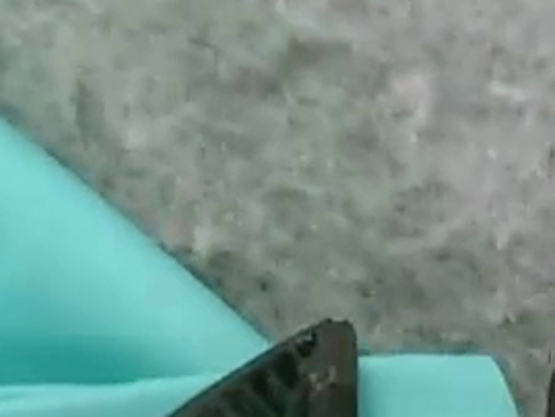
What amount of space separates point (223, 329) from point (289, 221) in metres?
0.019

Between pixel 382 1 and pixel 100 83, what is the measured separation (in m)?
0.042

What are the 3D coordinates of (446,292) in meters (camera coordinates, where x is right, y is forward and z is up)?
(0.025, 0.139, -0.013)

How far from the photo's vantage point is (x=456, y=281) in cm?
13.8

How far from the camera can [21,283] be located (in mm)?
127

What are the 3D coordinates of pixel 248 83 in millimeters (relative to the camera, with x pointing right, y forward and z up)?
(-4, 135, 18)

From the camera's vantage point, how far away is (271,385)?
116mm

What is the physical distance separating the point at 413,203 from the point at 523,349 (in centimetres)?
2.9

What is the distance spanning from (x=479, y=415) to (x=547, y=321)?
0.020 meters

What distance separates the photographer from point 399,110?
0.133 meters

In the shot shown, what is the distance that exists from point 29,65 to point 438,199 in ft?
0.200

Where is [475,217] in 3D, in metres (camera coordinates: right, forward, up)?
(0.029, 0.135, -0.001)

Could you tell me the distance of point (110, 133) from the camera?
14.0 centimetres

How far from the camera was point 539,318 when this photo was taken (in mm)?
138

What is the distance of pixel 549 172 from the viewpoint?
5.22 inches

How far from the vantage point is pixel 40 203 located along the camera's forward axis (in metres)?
0.127

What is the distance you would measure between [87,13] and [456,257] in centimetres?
6.3

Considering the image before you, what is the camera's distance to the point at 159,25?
135mm
